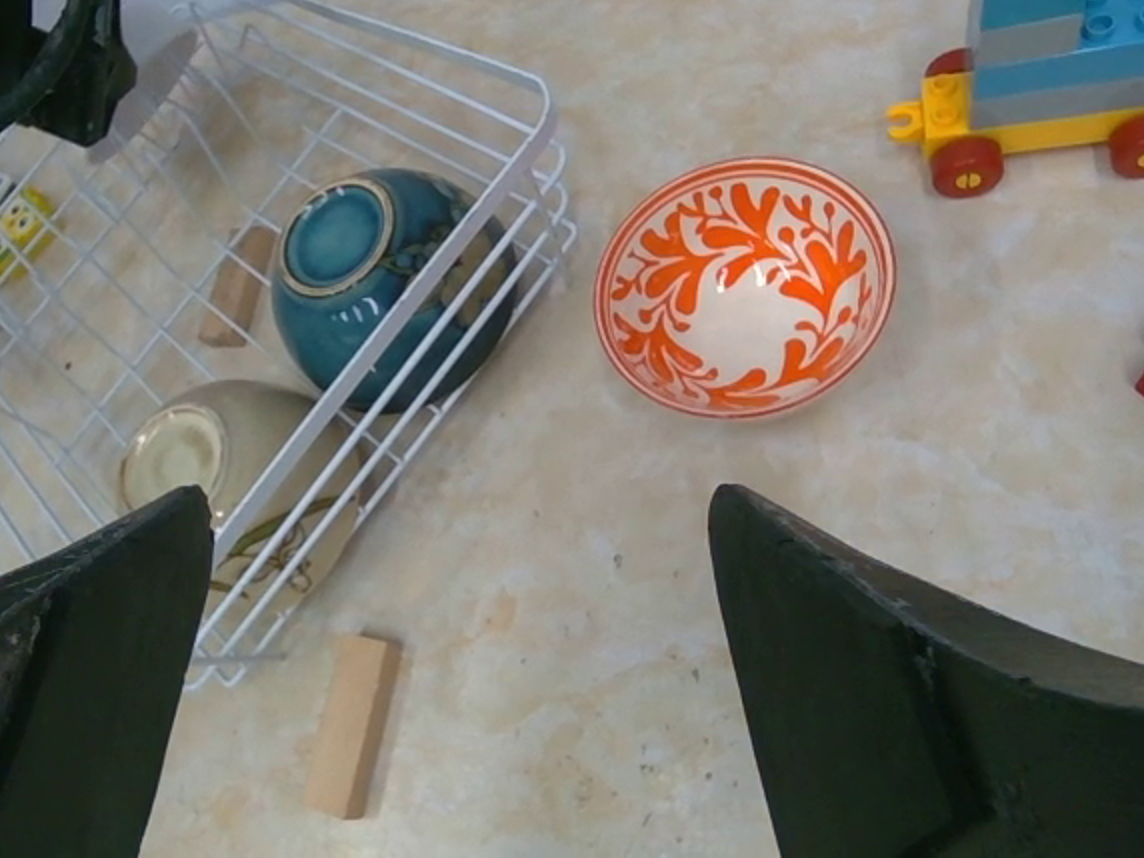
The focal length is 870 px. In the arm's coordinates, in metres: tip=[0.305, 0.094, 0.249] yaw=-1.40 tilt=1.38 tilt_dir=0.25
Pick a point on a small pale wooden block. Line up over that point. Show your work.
Small pale wooden block: at (367, 657)
Where the gripper would land: (707, 696)
Gap right in the picture: about -0.146 m
Gap up in the picture: about 0.024 m
Picture right, in the arm's axes = (cos(yaw), sin(yaw)) = (cos(-1.40), sin(-1.40)) = (0.170, -0.985)
Picture up, in the arm's axes = (-sin(yaw), cos(yaw)) = (0.985, 0.170)
Move = gap right * picture right + gap up * picture up = -0.146 * (0.170, -0.985) + 0.024 * (0.985, 0.170) = (-0.001, 0.148) m
Goal = tip + move = (0.305, 0.094) + (-0.001, 0.148) = (0.304, 0.242) m
Length of the move = sqrt((-0.001)^2 + 0.148^2) = 0.148 m
Already lined up (within 0.02 m)? 0.148 >= 0.02, so no
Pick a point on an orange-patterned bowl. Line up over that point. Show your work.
Orange-patterned bowl: at (745, 289)
Where the gripper would land: (707, 696)
Gap right in the picture: about 0.041 m
Gap up in the picture: about 0.166 m
Picture right, in the arm's axes = (cos(yaw), sin(yaw)) = (cos(-1.40), sin(-1.40)) = (0.170, -0.985)
Picture up, in the arm's axes = (-sin(yaw), cos(yaw)) = (0.985, 0.170)
Move = gap right * picture right + gap up * picture up = 0.041 * (0.170, -0.985) + 0.166 * (0.985, 0.170) = (0.170, -0.012) m
Goal = tip + move = (0.305, 0.094) + (0.170, -0.012) = (0.475, 0.082) m
Length of the move = sqrt(0.170^2 + (-0.012)^2) = 0.170 m
Already lined up (within 0.02 m)? 0.170 >= 0.02, so no
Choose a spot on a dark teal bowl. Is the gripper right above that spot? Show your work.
Dark teal bowl: at (367, 229)
Where the gripper would land: (707, 696)
Gap right in the picture: about -0.107 m
Gap up in the picture: about 0.188 m
Picture right, in the arm's axes = (cos(yaw), sin(yaw)) = (cos(-1.40), sin(-1.40)) = (0.170, -0.985)
Picture up, in the arm's axes = (-sin(yaw), cos(yaw)) = (0.985, 0.170)
Move = gap right * picture right + gap up * picture up = -0.107 * (0.170, -0.985) + 0.188 * (0.985, 0.170) = (0.167, 0.137) m
Goal = tip + move = (0.305, 0.094) + (0.167, 0.137) = (0.472, 0.231) m
Length of the move = sqrt(0.167^2 + 0.137^2) = 0.216 m
Lined up (within 0.02 m)? 0.216 >= 0.02, so no
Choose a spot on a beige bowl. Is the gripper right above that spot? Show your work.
Beige bowl: at (215, 437)
Where the gripper would land: (707, 696)
Gap right in the picture: about -0.181 m
Gap up in the picture: about 0.105 m
Picture right, in the arm's axes = (cos(yaw), sin(yaw)) = (cos(-1.40), sin(-1.40)) = (0.170, -0.985)
Picture up, in the arm's axes = (-sin(yaw), cos(yaw)) = (0.985, 0.170)
Move = gap right * picture right + gap up * picture up = -0.181 * (0.170, -0.985) + 0.105 * (0.985, 0.170) = (0.073, 0.196) m
Goal = tip + move = (0.305, 0.094) + (0.073, 0.196) = (0.378, 0.290) m
Length of the move = sqrt(0.073^2 + 0.196^2) = 0.209 m
Lined up (within 0.02 m)? 0.209 >= 0.02, so no
